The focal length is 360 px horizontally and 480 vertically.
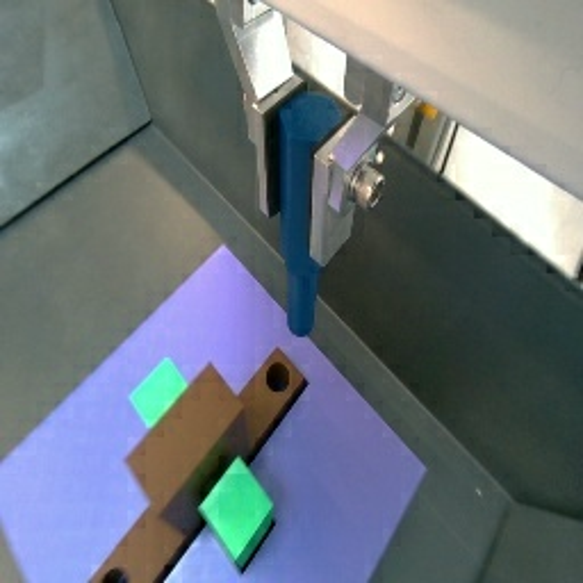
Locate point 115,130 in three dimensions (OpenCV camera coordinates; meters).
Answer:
(-0.226, -0.160, 0.469)

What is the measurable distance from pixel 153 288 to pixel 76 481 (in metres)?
0.171

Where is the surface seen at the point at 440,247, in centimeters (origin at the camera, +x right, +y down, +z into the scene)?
(12.5, -2.7, 28.4)

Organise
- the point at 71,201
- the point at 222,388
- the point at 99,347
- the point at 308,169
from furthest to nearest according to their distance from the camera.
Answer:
1. the point at 71,201
2. the point at 99,347
3. the point at 222,388
4. the point at 308,169

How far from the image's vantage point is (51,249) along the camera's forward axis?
0.403m

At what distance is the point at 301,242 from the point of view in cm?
15.6

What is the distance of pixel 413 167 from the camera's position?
278 millimetres

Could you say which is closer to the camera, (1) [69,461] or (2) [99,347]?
(1) [69,461]

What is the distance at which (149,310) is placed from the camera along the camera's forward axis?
1.232ft

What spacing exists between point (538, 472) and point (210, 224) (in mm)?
369

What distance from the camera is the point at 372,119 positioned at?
0.370ft

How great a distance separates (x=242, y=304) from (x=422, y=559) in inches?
8.65

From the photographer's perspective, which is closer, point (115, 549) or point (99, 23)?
point (115, 549)

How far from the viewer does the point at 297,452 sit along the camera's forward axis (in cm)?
26.9

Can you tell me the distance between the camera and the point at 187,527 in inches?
8.84

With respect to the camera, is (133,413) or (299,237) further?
(133,413)

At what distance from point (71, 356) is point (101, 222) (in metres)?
0.132

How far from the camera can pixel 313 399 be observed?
0.286m

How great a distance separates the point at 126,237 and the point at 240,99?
18.1 cm

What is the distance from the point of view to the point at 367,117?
0.114 metres

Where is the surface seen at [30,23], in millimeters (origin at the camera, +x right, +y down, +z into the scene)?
(-302, -238, 419)

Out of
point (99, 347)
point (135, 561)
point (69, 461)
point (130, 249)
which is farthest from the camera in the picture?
point (130, 249)

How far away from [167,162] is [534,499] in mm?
479
